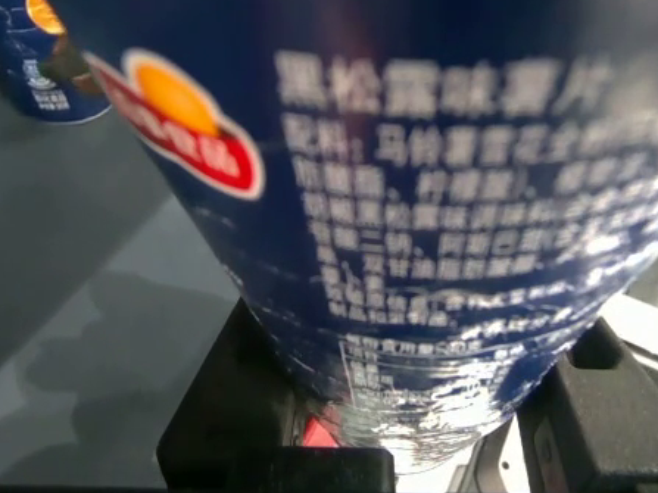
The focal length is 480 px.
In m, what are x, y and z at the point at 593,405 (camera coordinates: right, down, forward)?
(0.042, 0.025, 0.073)

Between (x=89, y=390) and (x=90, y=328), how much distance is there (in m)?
0.030

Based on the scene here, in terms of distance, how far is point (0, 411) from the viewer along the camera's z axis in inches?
8.41

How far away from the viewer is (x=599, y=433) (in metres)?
0.069

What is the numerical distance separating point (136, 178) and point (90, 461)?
6.07 inches

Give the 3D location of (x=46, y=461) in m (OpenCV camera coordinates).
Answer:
(-0.118, 0.090, 0.209)

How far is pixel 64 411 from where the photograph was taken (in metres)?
0.220

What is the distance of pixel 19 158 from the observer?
0.278 metres

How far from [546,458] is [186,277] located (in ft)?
0.726

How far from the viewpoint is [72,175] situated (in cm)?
28.1

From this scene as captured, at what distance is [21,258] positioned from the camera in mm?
249

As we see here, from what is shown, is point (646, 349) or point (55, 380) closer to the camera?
point (55, 380)

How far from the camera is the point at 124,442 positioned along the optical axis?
21.9 centimetres

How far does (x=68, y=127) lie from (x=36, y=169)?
1.45 inches

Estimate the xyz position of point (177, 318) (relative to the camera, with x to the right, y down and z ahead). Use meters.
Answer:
(-0.078, 0.037, 0.255)

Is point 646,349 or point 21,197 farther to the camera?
point 646,349

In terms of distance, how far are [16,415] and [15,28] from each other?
18.2cm

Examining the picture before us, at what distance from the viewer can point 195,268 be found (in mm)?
272

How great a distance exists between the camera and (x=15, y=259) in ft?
0.814

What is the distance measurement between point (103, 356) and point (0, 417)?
44 mm
